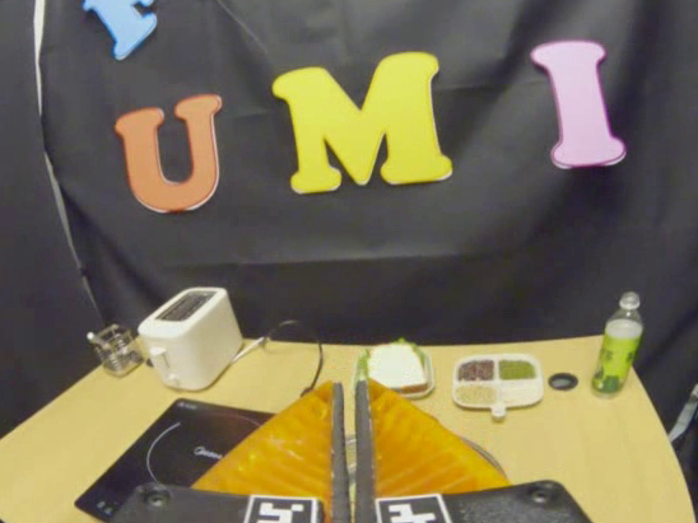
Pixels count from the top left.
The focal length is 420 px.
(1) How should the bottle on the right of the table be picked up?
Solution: Grip it around its body and keep it upright.
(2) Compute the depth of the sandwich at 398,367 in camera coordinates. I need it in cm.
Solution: About 72.4 cm.
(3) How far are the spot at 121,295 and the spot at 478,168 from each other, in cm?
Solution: About 102.3 cm.
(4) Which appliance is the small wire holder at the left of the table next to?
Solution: the white toaster
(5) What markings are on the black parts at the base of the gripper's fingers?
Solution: They carry square black-and-white marker patterns.
